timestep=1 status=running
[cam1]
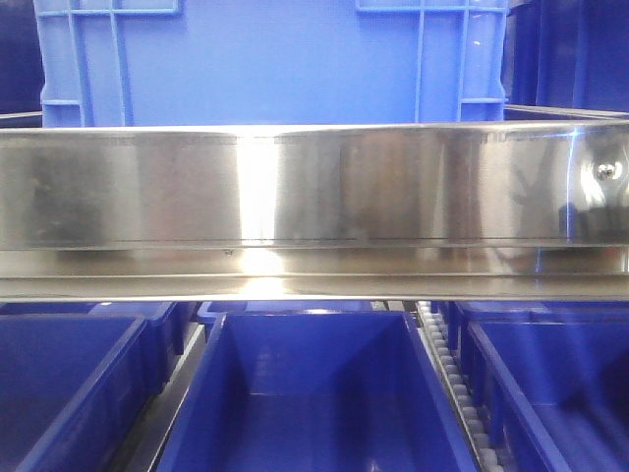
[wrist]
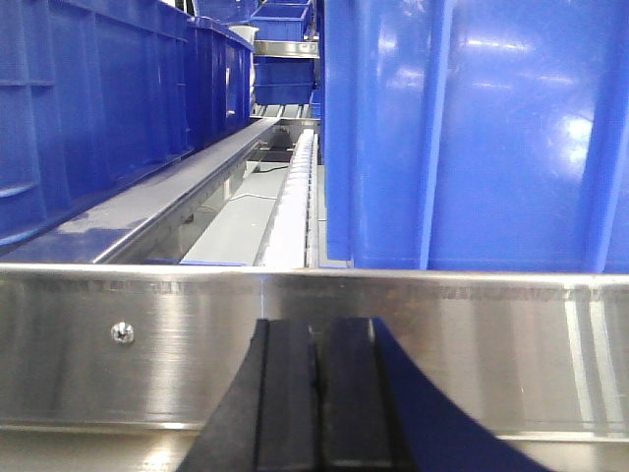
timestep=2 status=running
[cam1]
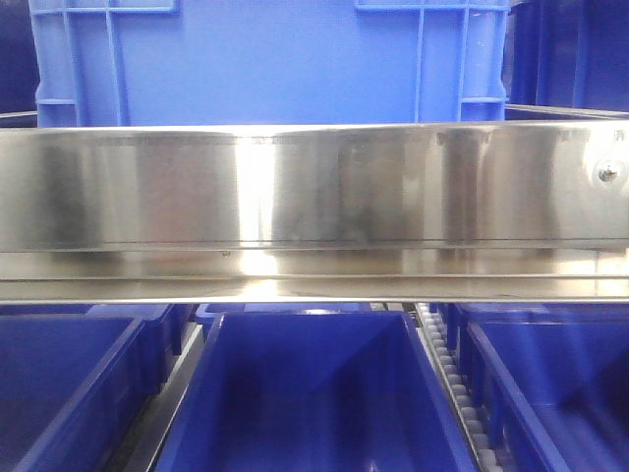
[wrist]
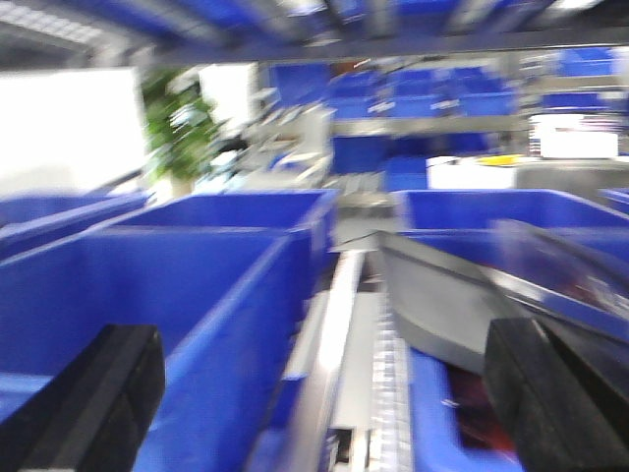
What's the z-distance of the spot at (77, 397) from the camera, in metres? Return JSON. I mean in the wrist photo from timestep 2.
{"value_m": 0.094}

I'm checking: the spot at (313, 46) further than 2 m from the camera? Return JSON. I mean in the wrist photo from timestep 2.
{"value": false}

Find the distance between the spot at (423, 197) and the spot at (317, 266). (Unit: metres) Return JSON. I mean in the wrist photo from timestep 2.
{"value_m": 0.322}

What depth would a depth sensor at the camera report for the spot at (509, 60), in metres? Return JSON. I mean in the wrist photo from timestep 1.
{"value_m": 0.187}

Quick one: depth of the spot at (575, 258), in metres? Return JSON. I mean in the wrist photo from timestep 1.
{"value_m": 0.210}

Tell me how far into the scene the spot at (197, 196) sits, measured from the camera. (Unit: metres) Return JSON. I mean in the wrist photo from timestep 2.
{"value_m": 1.083}

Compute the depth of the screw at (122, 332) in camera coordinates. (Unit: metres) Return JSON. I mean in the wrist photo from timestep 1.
{"value_m": 0.202}

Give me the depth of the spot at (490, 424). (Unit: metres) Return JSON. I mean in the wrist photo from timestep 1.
{"value_m": 0.205}

